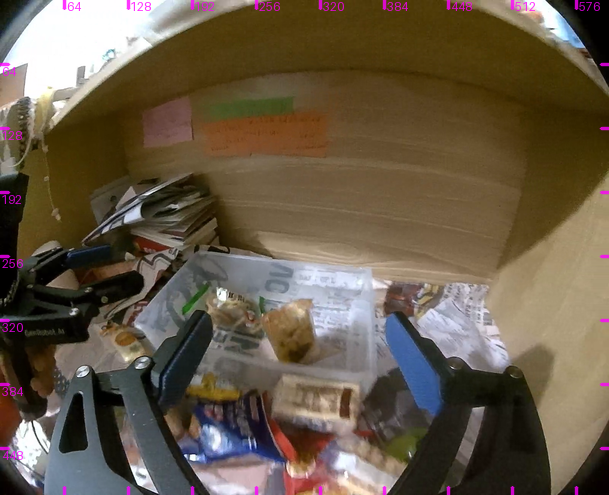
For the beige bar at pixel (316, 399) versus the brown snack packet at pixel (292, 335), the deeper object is the brown snack packet.
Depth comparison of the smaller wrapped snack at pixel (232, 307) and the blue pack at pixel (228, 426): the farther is the smaller wrapped snack.
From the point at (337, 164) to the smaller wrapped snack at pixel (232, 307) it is 23.6 cm.
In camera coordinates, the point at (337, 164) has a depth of 30.9 cm.
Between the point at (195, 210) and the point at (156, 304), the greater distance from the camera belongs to the point at (195, 210).
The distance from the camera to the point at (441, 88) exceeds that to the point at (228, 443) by 7.6 cm.
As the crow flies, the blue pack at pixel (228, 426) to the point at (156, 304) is 17.0 cm.
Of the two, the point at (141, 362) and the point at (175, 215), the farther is the point at (175, 215).
